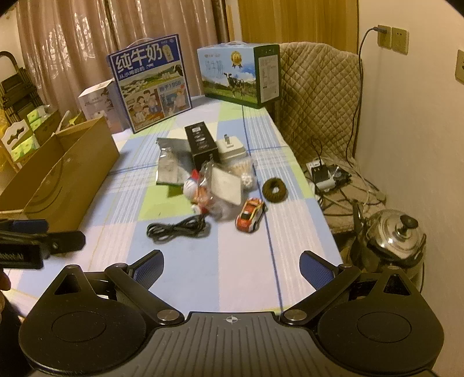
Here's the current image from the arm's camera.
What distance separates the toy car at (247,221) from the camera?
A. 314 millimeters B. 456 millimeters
A. 314 millimeters
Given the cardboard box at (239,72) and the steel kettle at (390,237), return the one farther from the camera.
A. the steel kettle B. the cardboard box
B. the cardboard box
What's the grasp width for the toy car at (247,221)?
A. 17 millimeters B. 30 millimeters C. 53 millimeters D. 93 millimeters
B. 30 millimeters
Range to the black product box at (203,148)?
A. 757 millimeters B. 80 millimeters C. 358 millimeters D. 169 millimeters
C. 358 millimeters
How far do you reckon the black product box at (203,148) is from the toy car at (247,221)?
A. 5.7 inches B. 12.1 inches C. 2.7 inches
A. 5.7 inches
